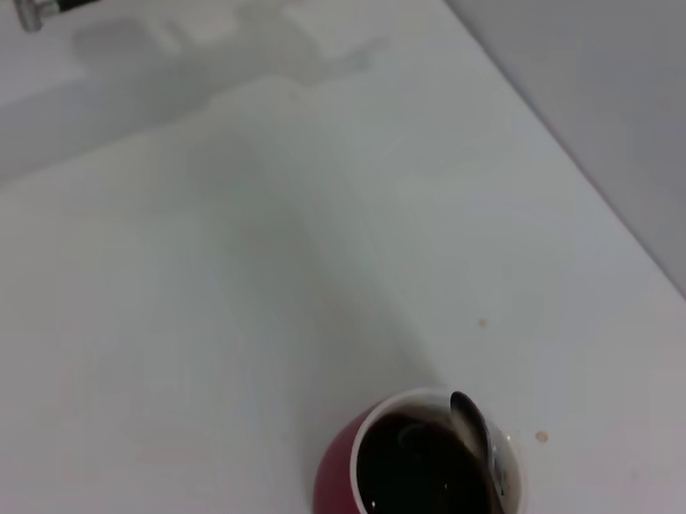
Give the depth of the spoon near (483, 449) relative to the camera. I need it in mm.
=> 328 mm.
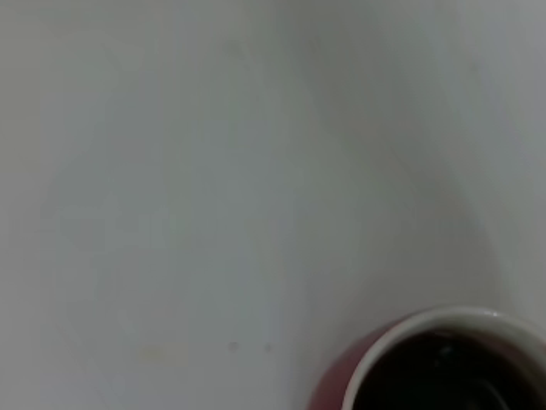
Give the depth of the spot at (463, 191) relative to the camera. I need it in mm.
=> 387 mm.
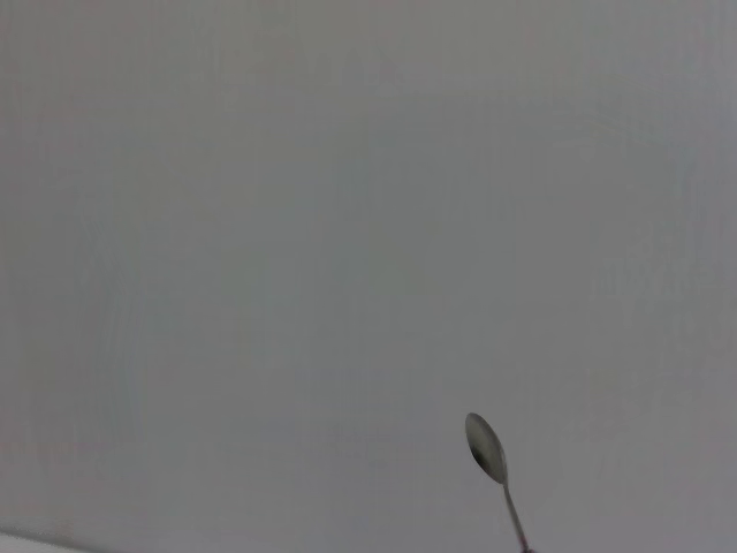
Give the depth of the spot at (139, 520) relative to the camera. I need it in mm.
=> 549 mm.
